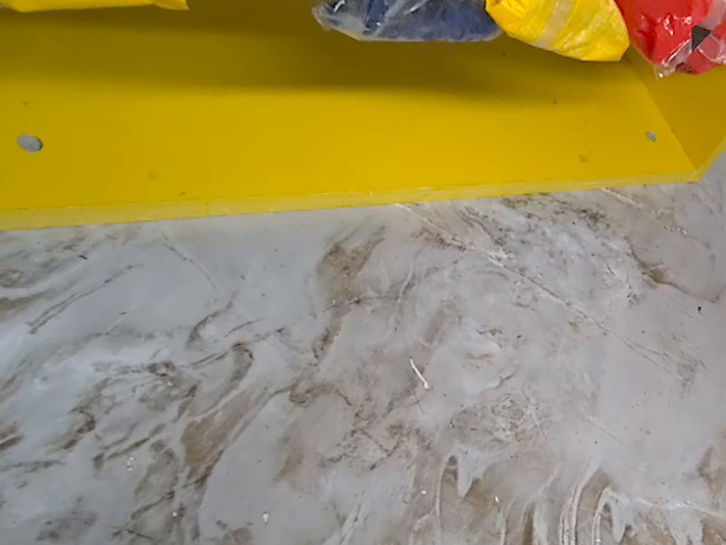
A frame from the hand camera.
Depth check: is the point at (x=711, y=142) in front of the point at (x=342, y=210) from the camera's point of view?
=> no
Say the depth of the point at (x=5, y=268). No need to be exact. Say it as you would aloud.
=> fourteen inches
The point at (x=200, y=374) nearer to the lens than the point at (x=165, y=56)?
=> yes
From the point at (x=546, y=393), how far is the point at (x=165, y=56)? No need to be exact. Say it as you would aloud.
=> eleven inches
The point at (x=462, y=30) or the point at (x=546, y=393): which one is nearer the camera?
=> the point at (x=462, y=30)
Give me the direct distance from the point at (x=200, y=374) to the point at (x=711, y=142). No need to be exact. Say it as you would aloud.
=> seventeen inches
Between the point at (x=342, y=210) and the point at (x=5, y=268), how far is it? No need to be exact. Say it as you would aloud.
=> seven inches
